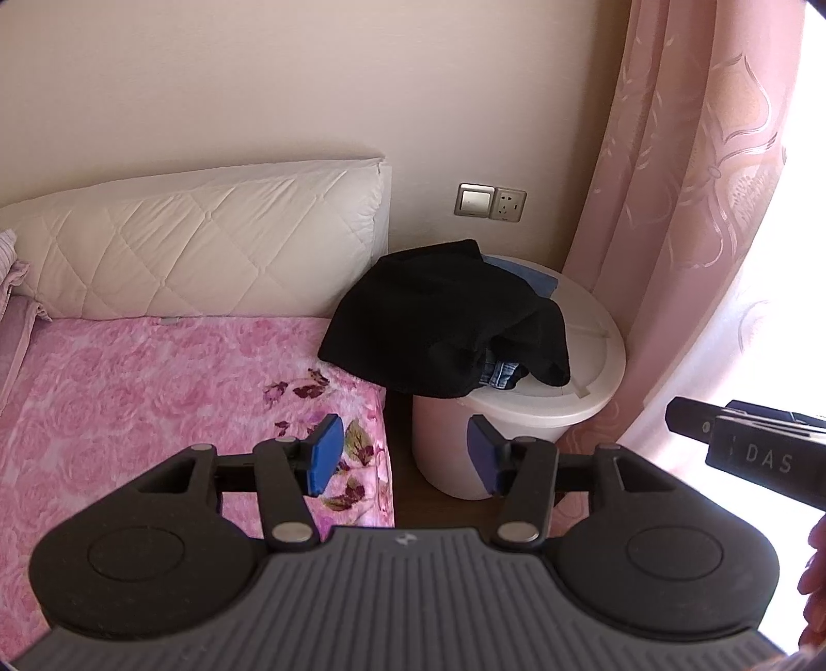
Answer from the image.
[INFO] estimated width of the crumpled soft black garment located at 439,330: 440 millimeters.
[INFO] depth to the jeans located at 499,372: 606 millimeters.
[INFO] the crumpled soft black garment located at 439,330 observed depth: 604 millimeters.
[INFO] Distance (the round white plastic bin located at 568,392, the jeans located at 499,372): 168 millimeters.
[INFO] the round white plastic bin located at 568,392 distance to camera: 666 millimeters.
